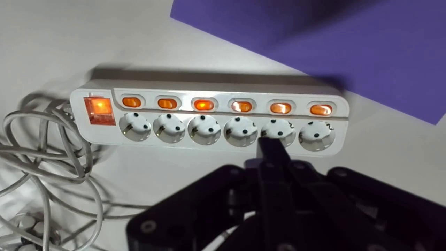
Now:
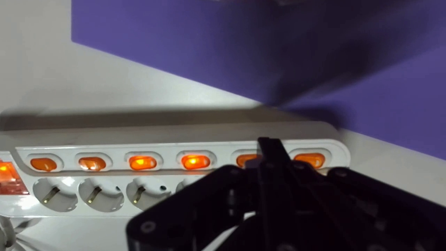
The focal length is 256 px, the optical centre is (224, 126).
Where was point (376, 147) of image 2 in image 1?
[372, 107]
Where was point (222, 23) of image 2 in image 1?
[274, 11]
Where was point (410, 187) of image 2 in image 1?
[394, 140]
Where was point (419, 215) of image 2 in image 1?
on the gripper
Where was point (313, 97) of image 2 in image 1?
[330, 66]
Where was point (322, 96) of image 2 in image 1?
[337, 66]
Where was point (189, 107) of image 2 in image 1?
[242, 69]
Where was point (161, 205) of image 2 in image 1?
on the gripper
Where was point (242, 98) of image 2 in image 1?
[281, 65]
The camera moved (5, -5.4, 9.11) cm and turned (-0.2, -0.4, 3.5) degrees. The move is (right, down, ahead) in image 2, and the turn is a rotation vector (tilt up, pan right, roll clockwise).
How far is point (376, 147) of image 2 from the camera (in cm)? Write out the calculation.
In image 1: (372, 107)
Lens distortion: small
Without the rotation = (372, 107) rotated by (0.2, 0.4, -3.5) degrees = (373, 97)
Shift in y = 97 - 147 = -50 px
Pixels from centre = 97 - 126 = -29 px
Depth = (focal length * move down - pixels from centre * move ahead) / shift = (256 * (-5.4) - (-29) * 9.11) / (-50) = (-1382.4 - (-264.19)) / (-50) = -1118.21 / (-50) = 22.4 cm
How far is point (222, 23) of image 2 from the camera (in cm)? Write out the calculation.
In image 1: (274, 11)
Lens distortion: small
Without the rotation = (274, 11) rotated by (0.2, 0.4, -3.5) degrees = (269, 7)
Shift in x = 269 - 222 = 47 px
Pixels from centre = 269 - 224 = 45 px
Depth = (focal length * move right - pixels from centre * move ahead) / shift = (256 * 5 - 45 * 9.11) / 47 = (1280 - 409.95) / 47 = 870.05 / 47 = 18.5 cm
